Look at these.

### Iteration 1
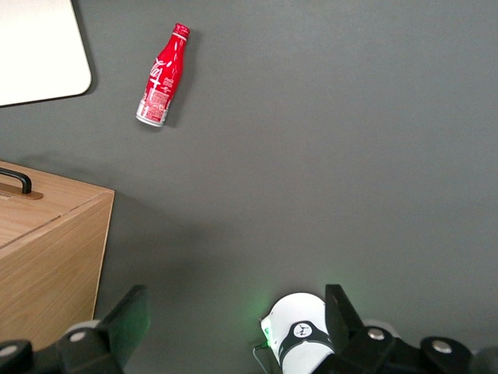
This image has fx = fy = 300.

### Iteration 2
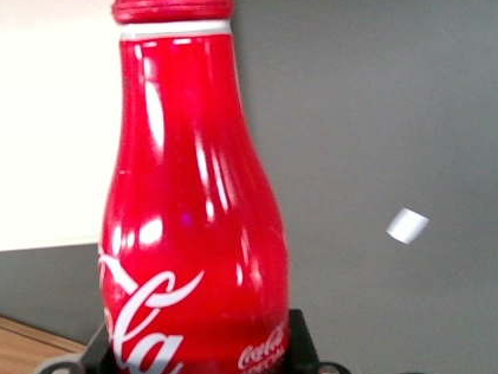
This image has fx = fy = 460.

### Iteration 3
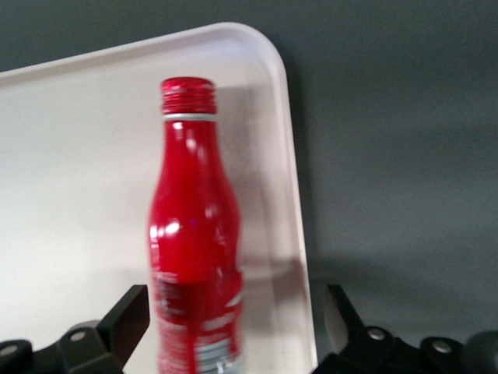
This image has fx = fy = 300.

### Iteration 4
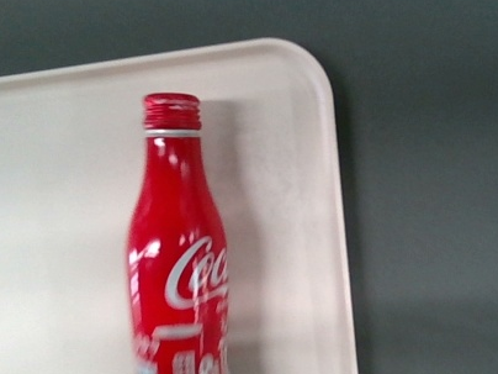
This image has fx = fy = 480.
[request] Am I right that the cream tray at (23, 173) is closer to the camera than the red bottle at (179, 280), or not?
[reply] No
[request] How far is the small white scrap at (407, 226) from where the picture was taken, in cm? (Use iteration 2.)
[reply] Approximately 40.5 cm
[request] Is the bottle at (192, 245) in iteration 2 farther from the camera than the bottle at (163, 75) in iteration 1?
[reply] No
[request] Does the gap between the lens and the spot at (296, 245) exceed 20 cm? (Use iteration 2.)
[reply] Yes
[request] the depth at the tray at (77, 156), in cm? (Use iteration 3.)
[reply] Approximately 21.5 cm
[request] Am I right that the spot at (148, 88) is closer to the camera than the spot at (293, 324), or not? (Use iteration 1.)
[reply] Yes
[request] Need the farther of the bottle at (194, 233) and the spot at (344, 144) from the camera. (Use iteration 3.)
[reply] The spot at (344, 144)
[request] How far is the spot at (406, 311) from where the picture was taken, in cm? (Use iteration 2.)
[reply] Approximately 42.5 cm
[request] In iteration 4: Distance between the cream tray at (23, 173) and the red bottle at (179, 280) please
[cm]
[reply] Approximately 14.5 cm
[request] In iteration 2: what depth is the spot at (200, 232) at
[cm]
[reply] Approximately 9.0 cm
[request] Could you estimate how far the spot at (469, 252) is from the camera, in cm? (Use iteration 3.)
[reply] Approximately 17.4 cm
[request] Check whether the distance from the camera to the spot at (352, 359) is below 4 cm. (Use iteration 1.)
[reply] No
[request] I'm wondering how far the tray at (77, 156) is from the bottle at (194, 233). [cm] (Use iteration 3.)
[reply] Approximately 12.2 cm
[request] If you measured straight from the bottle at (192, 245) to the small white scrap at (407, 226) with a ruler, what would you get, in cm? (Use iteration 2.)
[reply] Approximately 35.0 cm
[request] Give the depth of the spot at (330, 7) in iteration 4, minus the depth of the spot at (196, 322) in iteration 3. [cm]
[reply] 11.3 cm
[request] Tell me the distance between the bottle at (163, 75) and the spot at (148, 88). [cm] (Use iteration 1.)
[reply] Approximately 3.7 cm
